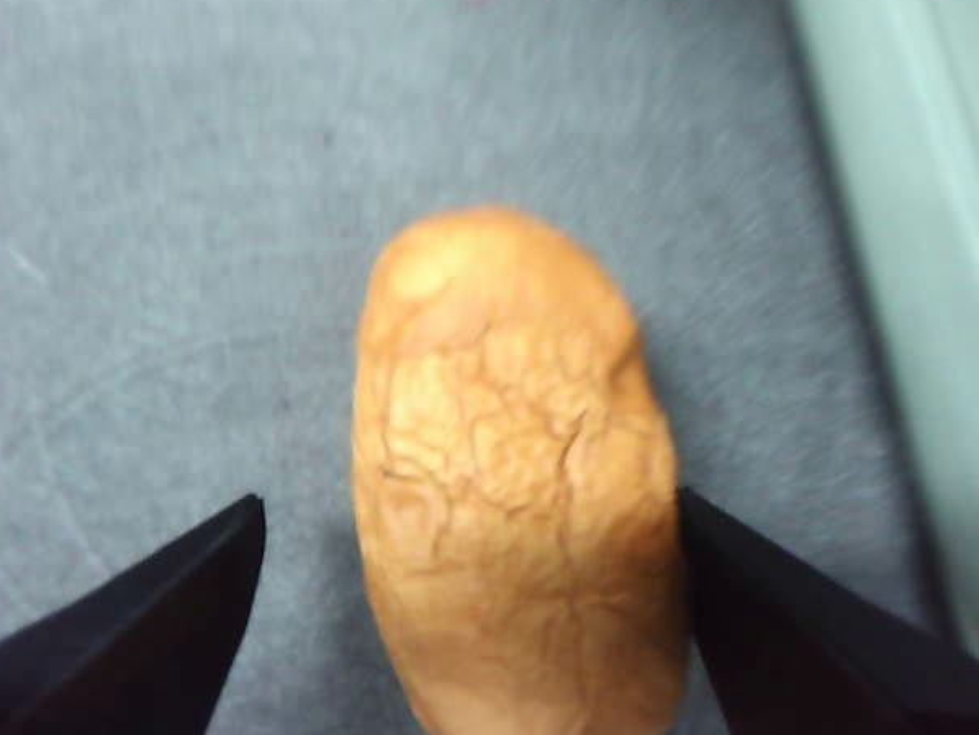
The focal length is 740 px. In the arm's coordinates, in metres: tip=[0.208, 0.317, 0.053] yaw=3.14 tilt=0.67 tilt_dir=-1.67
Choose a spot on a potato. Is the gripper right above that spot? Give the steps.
Potato: pixel (505, 475)
Going straight down, the gripper lands at: (474, 517)
Error right in the image ≈ 0.002 m
Error up in the image ≈ 0.004 m
Image right, in the arm's axes = (cos(yaw), sin(yaw)) = (cos(3.14), sin(3.14)) = (-1.000, 0.002)
Image up, in the arm's axes = (-sin(yaw), cos(yaw)) = (-0.002, -1.000)
Move = error right × image right + error up × image up = 0.002 × (-1.000, 0.002) + 0.004 × (-0.002, -1.000) = (-0.002, -0.004) m
Target = tip + move = (0.208, 0.317) + (-0.002, -0.004) = (0.206, 0.313) m
Distance to move = √((-0.002)² + (-0.004)²) = 0.004 m
Lined up (within 0.02 m)? 0.004 < 0.02, so yes
